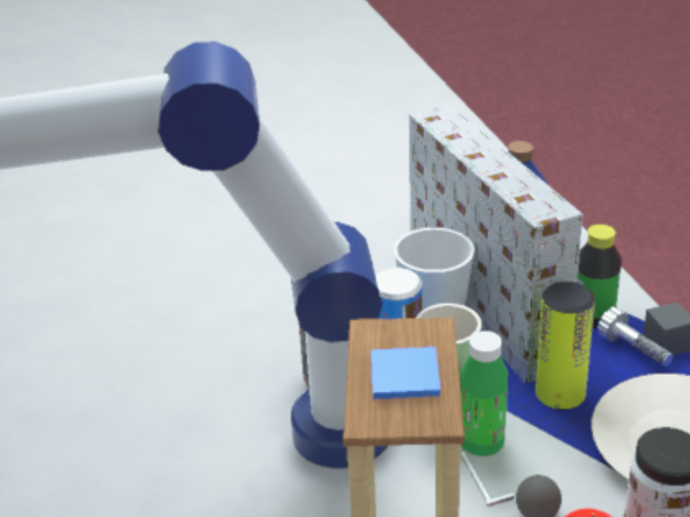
So how far away from us is the spot at (45,69) in this picture?
(A) 189.1 cm
(B) 323.7 cm
A
What depth does the camera see the bolt at (620,329) at?
(A) 21.6 cm
(B) 116.2 cm
(C) 37.9 cm
(D) 66.4 cm
B
Is it more than 130 cm from the camera to the ball at (539,498)?
(A) No
(B) Yes
A
I want to know how far the spot at (373,309) is from the camera.
(A) 94.8 cm
(B) 45.3 cm
A
